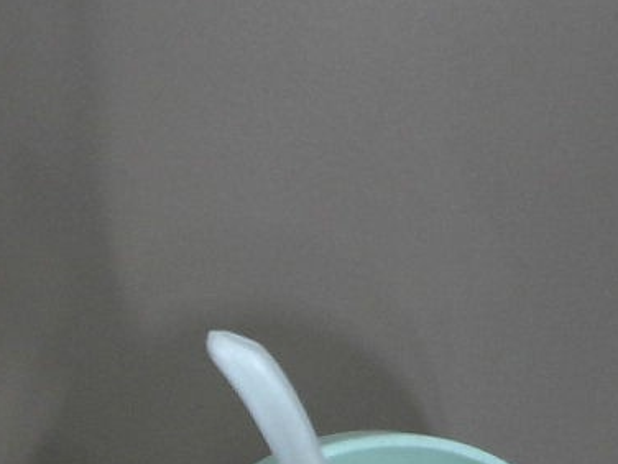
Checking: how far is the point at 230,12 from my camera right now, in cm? Close to 24 cm.
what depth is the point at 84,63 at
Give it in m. That's 0.23 m.
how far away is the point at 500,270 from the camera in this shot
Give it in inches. It's roughly 11 in from the lens.
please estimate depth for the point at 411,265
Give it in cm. 26 cm or so.
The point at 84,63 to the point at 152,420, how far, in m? Close to 0.11 m.
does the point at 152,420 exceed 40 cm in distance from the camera No.
